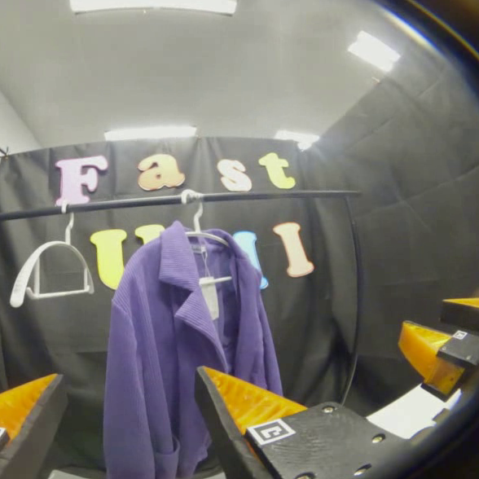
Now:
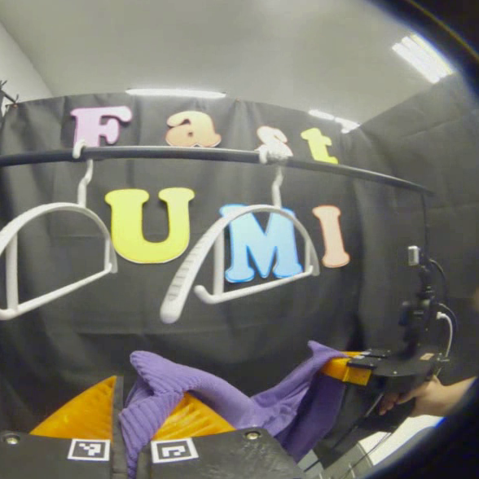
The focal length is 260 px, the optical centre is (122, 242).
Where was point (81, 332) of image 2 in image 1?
[79, 352]
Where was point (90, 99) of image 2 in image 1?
[71, 150]
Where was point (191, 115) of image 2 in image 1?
[158, 158]
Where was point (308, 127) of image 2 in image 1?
[265, 153]
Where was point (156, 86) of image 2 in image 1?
[131, 126]
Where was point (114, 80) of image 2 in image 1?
[94, 124]
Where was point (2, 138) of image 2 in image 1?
out of view
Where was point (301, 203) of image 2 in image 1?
[262, 223]
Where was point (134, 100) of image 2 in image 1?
[109, 148]
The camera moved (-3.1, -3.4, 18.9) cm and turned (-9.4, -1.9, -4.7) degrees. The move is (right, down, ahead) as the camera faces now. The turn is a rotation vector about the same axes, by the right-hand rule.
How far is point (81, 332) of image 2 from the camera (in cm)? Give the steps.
Match in image 1: (79, 352)
Lens distortion: too large to triangulate
Depth ≈ 87.2 cm
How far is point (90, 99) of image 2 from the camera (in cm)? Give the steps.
Match in image 1: (71, 150)
Lens distortion: too large to triangulate
Depth ≈ 112.6 cm
